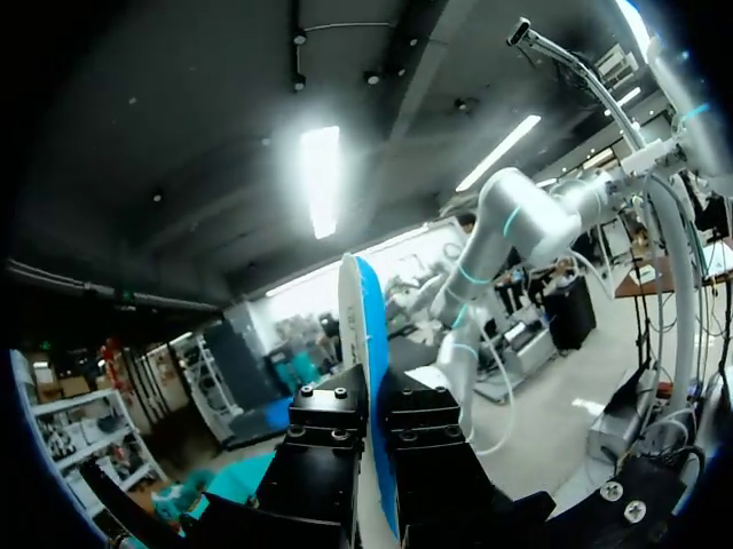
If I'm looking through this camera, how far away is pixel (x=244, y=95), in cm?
137.2 centimeters.
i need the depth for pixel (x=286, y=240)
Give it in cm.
451.5 centimeters.
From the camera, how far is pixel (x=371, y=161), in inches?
125.7 inches.
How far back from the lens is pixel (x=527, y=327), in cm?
172.9 centimeters.
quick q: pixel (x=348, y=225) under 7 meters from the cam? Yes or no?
Yes.
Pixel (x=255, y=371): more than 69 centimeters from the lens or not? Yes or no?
Yes.
